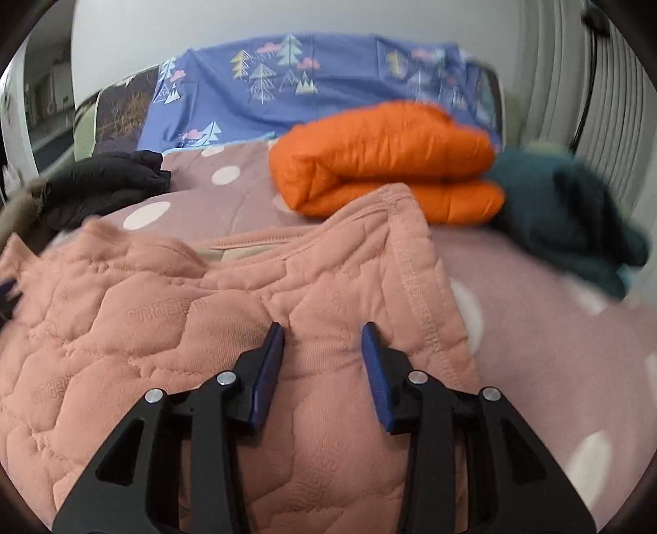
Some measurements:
Of the point at column 402, row 127 and the point at column 132, row 389, the one sitting further away is the point at column 402, row 127.
From the camera's viewpoint, the closer of the point at column 484, row 356 and the point at column 352, row 473 is the point at column 352, row 473.
The segment joining the point at column 352, row 473 and the point at column 484, row 356 has a length of 10.4 cm.
